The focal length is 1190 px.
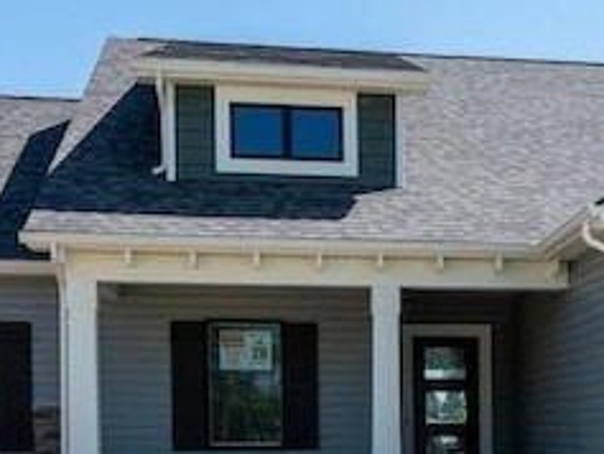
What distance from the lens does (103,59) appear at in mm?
16506

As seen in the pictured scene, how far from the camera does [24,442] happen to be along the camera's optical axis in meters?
13.5

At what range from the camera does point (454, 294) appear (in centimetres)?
1468

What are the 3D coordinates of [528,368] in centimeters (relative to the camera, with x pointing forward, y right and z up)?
(1413, 272, -170)

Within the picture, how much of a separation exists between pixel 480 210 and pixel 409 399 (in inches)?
125

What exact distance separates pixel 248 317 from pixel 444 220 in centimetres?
287

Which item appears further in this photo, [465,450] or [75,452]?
[465,450]

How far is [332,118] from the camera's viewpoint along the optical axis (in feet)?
45.0

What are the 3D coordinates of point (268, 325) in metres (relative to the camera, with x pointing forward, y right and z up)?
(14.01, -0.38, -1.14)

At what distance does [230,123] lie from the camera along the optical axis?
1350cm

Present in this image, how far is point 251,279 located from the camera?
1206 centimetres

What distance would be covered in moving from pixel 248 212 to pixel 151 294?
212cm

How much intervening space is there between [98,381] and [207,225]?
1.99 m

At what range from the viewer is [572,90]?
641 inches

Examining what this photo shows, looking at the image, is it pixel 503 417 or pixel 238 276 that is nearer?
pixel 238 276

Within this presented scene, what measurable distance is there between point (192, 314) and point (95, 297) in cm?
204

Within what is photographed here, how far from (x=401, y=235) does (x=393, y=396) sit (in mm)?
1629

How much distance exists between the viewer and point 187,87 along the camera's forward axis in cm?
1342

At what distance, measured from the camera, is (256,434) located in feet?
45.6

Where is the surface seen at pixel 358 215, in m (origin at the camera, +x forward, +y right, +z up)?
(12.48, 0.58, 0.12)

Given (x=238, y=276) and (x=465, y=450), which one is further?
(x=465, y=450)
